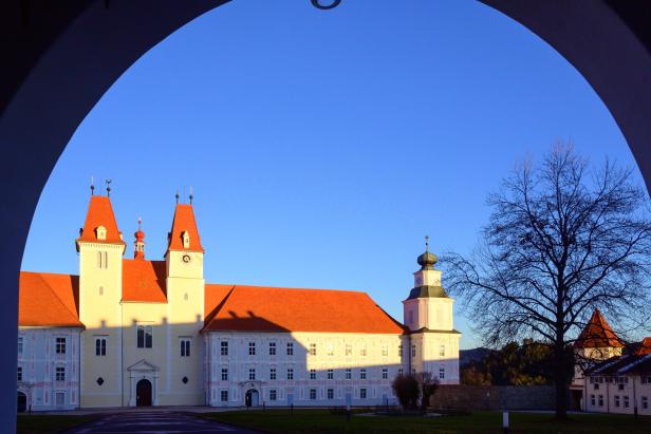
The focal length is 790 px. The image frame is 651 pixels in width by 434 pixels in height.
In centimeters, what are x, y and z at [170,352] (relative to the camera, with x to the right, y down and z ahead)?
(-1314, 1148, 6731)

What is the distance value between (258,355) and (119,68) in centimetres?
6613

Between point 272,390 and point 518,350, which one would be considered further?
point 272,390

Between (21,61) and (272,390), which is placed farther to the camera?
(272,390)

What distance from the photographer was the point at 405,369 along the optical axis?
75500mm

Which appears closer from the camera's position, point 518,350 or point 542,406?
point 518,350

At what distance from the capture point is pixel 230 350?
68.1 m

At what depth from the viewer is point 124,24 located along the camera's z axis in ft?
14.2

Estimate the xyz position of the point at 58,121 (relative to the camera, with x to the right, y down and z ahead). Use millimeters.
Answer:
(-1519, -541, 4516)

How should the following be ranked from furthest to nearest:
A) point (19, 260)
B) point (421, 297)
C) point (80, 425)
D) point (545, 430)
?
1. point (421, 297)
2. point (80, 425)
3. point (545, 430)
4. point (19, 260)

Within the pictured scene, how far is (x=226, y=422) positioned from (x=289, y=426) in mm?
5473

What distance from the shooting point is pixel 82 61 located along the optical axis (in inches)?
169

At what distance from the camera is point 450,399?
2618 inches

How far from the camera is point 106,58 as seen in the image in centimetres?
451

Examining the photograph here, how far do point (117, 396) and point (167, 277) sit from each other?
10.8 m

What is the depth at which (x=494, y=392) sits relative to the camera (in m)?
63.9

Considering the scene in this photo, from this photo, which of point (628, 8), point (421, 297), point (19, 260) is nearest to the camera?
point (628, 8)

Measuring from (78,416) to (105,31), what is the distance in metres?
46.2

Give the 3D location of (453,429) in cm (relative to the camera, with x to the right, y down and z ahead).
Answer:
(504, 834, 3116)

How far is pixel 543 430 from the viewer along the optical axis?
1073 inches

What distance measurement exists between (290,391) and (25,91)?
6782 cm

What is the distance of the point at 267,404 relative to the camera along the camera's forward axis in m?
68.8

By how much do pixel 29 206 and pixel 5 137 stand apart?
2.09ft
